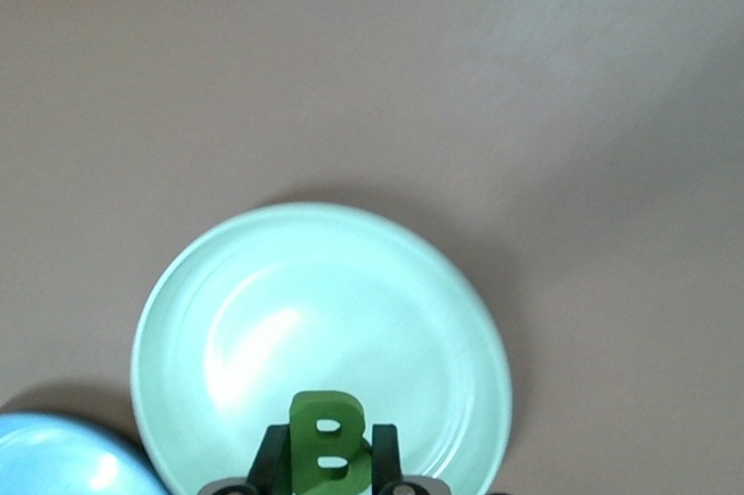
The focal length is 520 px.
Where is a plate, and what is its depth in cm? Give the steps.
Location: (292, 299)
Edge pixels: (133, 353), (505, 355)
Apparent size = sqrt((505 - 133)^2 + (355 - 353)^2) = 372 px
Physical size: about 19.4 cm
Depth = focal length * physical size / apparent size = 520 * 19.4 / 372 = 27.1 cm
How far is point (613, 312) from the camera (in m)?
0.259
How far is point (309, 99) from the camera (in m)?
0.267
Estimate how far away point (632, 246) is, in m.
0.252
